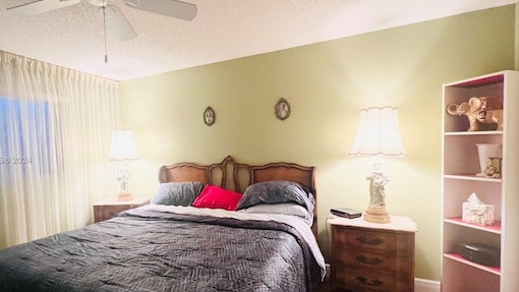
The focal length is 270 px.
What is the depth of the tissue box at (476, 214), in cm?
192.9
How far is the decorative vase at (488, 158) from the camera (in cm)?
191.2
